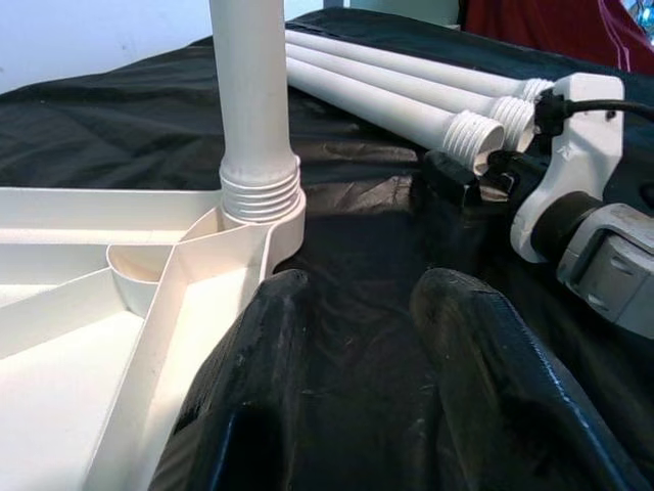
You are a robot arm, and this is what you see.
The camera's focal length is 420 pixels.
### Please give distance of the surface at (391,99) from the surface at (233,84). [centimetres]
19.5 centimetres

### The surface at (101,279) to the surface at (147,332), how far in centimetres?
5.3 centimetres

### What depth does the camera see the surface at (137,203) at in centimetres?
26.1 centimetres

